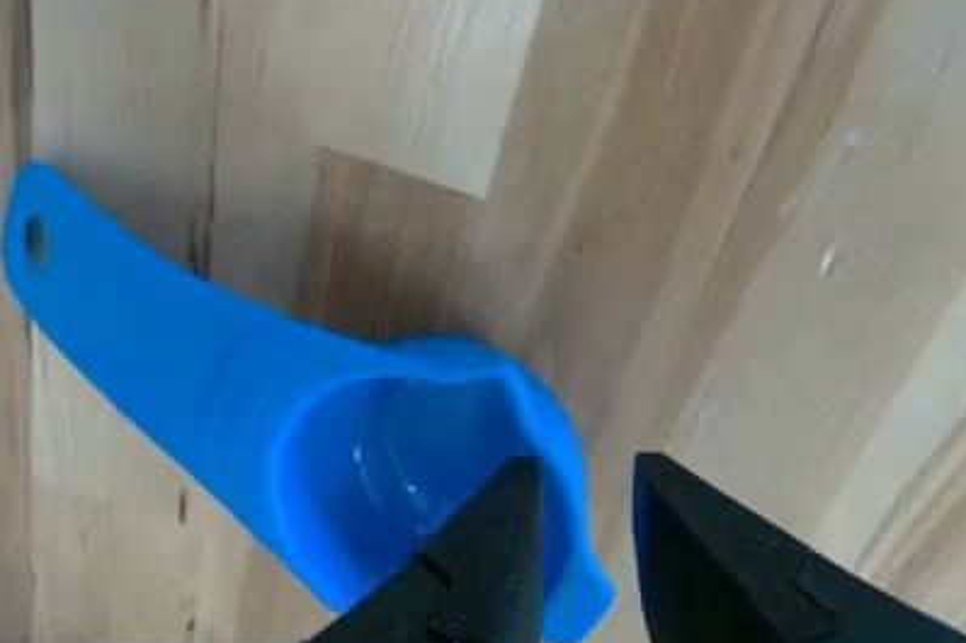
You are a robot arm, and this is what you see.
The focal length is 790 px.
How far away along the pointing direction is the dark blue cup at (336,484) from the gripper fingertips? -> That'd be 3.7 centimetres.
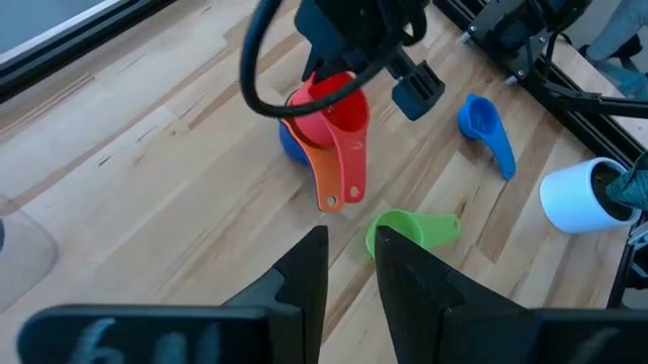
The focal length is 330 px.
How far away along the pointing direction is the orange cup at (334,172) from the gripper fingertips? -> That'd be 23.4 centimetres.
